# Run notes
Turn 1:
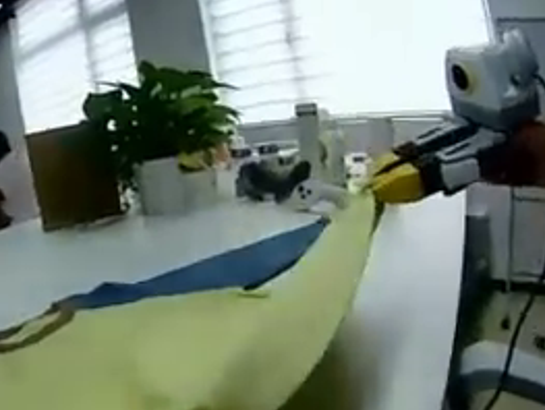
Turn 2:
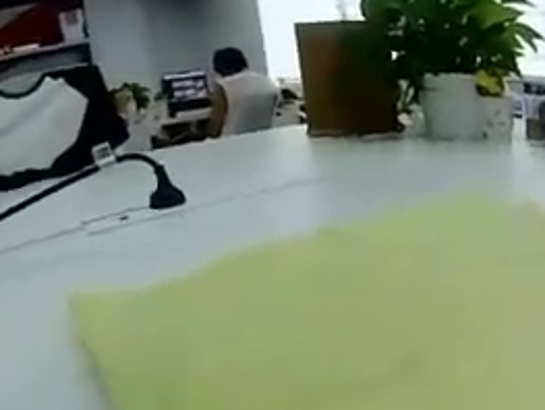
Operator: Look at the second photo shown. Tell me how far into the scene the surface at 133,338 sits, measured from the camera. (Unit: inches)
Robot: 7.2 inches
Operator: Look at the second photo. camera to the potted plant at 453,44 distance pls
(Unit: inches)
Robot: 30.4 inches
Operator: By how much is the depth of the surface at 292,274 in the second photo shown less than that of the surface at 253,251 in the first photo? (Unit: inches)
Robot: 14.9 inches
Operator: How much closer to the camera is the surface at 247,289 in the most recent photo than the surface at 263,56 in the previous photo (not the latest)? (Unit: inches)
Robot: 94.2 inches
